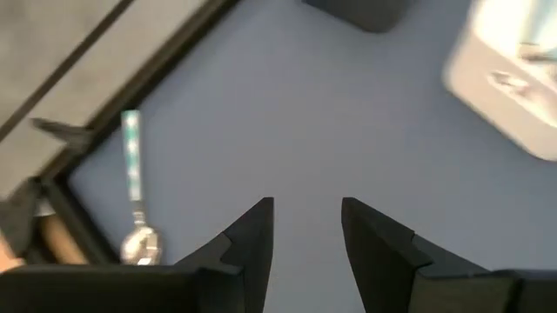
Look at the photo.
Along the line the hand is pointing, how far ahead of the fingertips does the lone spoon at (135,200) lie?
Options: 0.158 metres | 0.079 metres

0.158 metres

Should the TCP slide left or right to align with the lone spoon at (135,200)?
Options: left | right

left

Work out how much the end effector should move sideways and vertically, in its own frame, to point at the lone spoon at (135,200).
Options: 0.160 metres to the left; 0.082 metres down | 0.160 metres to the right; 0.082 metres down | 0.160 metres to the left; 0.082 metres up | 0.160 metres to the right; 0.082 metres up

0.160 metres to the left; 0.082 metres down

